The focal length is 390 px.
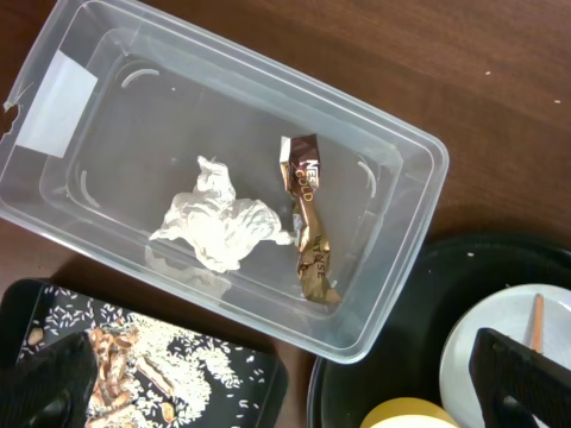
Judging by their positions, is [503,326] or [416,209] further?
[503,326]

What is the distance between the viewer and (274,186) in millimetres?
386

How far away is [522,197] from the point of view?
39.9cm

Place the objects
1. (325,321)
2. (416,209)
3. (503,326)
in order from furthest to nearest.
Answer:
(503,326), (325,321), (416,209)

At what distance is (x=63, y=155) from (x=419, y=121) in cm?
35.2

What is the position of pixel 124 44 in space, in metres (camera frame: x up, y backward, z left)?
(0.166, -0.378, 0.158)

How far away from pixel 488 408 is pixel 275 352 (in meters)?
0.324

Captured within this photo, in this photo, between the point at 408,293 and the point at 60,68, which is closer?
the point at 60,68

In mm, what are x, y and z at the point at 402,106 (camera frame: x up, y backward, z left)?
(110, -395, -120)

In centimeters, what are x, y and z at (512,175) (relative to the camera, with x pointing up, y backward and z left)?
(4.0, -39.8, -23.6)

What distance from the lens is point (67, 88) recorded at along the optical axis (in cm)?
32.4

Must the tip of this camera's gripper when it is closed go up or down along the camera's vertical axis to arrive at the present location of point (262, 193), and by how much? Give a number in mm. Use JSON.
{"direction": "up", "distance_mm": 55}

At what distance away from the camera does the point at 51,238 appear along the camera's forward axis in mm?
281

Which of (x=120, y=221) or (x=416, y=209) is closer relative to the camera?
(x=416, y=209)

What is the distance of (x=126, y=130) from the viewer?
382 millimetres

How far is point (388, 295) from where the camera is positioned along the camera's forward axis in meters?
0.295

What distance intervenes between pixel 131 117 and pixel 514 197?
0.399 meters

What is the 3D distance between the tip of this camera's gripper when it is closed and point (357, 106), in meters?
0.236

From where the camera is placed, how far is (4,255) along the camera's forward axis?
0.383 m

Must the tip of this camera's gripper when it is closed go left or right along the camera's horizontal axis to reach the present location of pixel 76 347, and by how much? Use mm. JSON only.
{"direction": "left", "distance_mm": 47}

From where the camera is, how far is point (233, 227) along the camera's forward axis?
342 millimetres

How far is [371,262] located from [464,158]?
0.493 feet

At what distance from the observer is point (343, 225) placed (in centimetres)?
38.9

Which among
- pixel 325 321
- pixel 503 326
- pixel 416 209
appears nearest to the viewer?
pixel 416 209

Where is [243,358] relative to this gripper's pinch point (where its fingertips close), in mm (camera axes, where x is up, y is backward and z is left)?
(-111, -292, 42)

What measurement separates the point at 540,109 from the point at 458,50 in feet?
0.349

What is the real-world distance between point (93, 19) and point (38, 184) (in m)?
0.158
